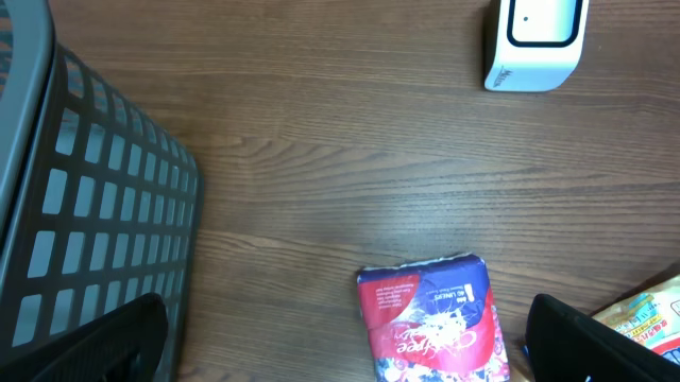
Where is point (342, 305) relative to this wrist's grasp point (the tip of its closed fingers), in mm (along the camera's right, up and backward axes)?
(3, -100, -311)

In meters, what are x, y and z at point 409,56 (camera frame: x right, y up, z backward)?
(0.089, 0.176, -0.448)

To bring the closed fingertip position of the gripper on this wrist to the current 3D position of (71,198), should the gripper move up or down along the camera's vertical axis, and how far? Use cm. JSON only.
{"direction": "up", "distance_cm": 2.9}

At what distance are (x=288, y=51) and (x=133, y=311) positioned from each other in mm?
441

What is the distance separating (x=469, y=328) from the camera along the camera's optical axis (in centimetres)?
33.6

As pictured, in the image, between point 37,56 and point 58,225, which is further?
point 58,225

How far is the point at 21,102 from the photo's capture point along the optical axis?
0.530 feet

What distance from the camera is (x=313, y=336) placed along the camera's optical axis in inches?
15.87

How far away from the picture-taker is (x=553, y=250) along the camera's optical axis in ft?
1.301

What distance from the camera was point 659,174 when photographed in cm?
40.0

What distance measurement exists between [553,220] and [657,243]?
0.376ft

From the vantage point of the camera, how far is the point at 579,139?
1.357ft

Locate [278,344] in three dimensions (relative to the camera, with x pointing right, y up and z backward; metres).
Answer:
(-0.073, -0.180, -0.405)

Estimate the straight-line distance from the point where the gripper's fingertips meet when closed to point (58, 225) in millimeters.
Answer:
196

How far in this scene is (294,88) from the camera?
0.455 meters

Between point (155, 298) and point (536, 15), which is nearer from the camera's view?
point (155, 298)

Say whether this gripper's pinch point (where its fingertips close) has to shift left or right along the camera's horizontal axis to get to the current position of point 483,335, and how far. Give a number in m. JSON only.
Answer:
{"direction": "right", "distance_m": 0.141}

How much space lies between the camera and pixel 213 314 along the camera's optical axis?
41.7cm

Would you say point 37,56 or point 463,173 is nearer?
point 37,56

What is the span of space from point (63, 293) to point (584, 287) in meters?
0.483

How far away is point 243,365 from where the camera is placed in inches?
15.94

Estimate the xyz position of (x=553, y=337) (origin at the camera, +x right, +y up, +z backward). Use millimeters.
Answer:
(49, -34, -79)

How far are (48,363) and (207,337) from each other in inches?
15.66

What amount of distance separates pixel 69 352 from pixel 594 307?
18.66 inches

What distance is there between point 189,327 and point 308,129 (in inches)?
11.20

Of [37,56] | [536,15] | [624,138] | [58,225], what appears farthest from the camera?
[624,138]

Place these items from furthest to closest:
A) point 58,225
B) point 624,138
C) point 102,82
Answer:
point 624,138
point 102,82
point 58,225
